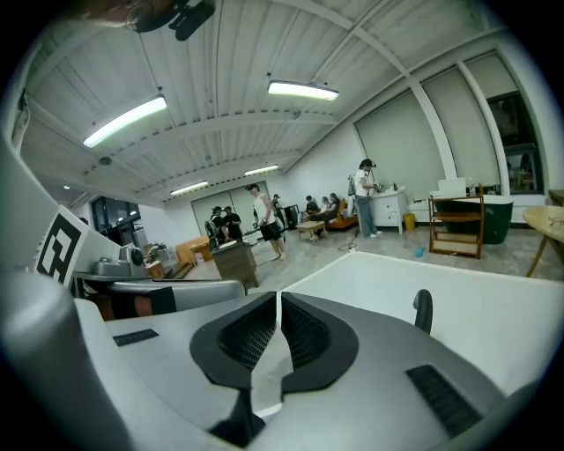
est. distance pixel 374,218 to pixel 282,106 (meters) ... 2.76
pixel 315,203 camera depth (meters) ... 4.63
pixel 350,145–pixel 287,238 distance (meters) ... 3.17
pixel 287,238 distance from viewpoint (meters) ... 4.29
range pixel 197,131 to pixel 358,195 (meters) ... 2.92
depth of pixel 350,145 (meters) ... 2.78
